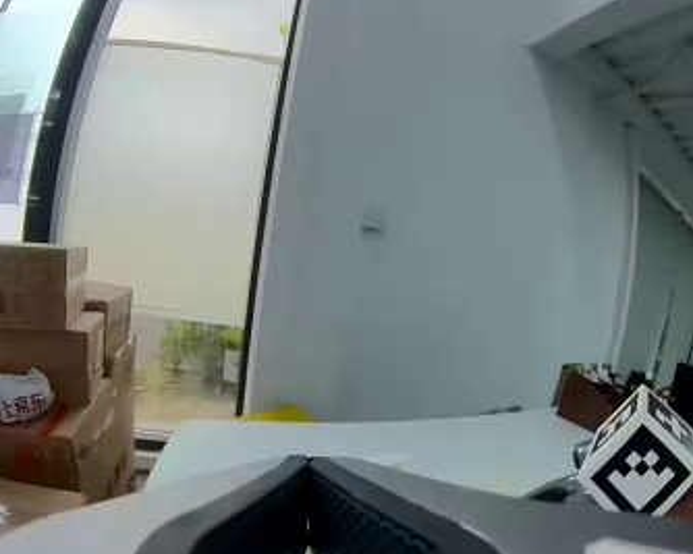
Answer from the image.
Where along the depth axis is the point at (530, 152), counting from the camera? (in feet) No need to be exact. Answer: 5 feet.
the depth at the point at (561, 173)? (in feet) No need to be exact. Answer: 5 feet.
Tell me which of the point at (245, 46) and the point at (19, 353) sits nearer to the lens. Answer: The point at (19, 353).
Length of the straight line joining the point at (245, 46) and the point at (530, 152)? (in feet) No need to be exact. Answer: 5 feet.
